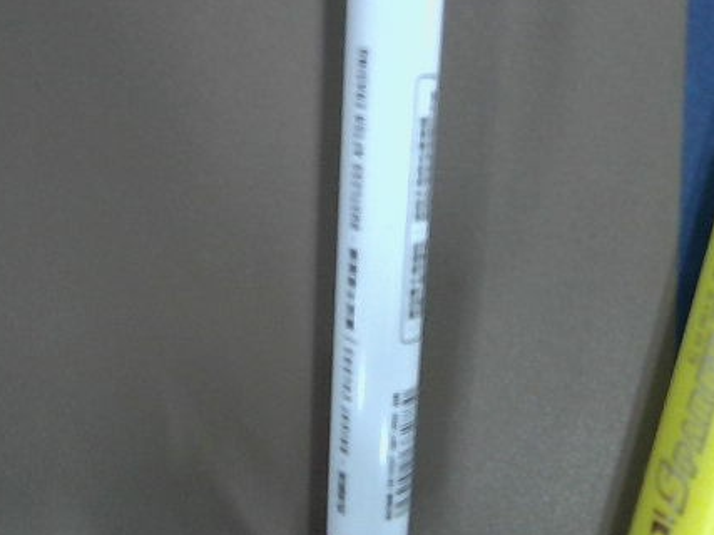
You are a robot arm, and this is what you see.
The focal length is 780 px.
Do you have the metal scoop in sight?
no
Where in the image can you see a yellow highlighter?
[709, 403]
